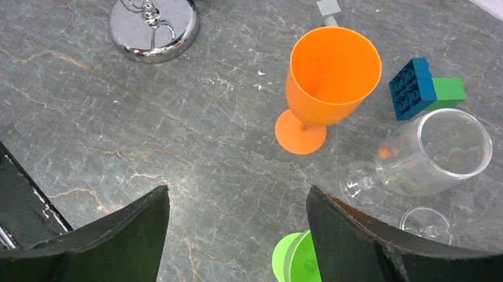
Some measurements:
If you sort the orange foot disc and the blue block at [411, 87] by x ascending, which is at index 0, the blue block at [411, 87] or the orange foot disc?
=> the orange foot disc
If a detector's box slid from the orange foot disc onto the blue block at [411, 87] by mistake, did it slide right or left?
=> right
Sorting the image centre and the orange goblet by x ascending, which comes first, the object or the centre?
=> the centre
